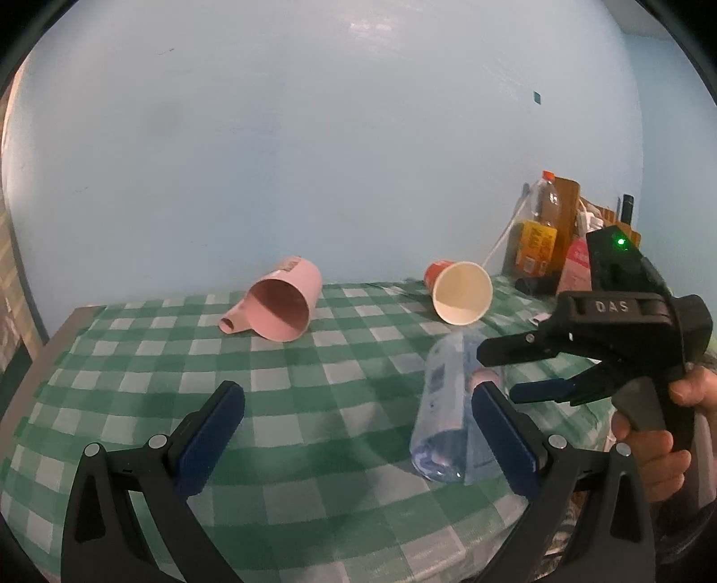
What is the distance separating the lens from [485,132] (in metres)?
0.426

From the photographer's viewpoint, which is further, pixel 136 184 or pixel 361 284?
pixel 361 284

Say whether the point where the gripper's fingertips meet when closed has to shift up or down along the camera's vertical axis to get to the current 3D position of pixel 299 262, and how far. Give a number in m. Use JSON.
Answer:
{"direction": "up", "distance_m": 0.084}

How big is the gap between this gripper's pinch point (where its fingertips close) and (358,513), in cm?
9.5

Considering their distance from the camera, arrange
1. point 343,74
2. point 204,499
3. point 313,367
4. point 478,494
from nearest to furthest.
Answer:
point 204,499 → point 478,494 → point 313,367 → point 343,74

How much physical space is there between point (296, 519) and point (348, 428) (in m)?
0.087

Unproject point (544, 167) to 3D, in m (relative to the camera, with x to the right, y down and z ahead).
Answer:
(0.481, -0.341, 0.515)

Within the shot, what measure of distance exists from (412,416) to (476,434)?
0.269 feet

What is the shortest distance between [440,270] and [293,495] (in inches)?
12.79

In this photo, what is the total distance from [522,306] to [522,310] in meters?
0.019

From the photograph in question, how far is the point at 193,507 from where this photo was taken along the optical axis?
11.4 cm

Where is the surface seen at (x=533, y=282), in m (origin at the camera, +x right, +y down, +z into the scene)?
(0.373, -0.041, 0.488)

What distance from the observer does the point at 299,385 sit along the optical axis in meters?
0.237

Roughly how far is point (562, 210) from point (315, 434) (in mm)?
672

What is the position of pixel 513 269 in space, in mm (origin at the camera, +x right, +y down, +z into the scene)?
(389, -80, 594)

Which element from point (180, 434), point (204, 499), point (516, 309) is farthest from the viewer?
point (516, 309)

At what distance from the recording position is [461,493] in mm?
145

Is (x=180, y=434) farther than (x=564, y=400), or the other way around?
(x=564, y=400)

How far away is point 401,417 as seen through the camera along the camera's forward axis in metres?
0.213

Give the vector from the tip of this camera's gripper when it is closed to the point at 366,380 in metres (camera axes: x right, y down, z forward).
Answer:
(0.012, 0.038, 0.122)

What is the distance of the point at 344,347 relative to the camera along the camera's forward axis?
299mm

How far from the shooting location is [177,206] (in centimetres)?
31.6

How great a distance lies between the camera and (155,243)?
1.063ft

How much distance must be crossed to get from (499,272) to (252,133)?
58.9 centimetres

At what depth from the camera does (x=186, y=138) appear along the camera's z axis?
0.278m

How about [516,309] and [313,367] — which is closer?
[313,367]

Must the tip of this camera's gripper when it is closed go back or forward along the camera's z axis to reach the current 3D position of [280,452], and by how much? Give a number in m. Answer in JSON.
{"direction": "forward", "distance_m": 0.040}
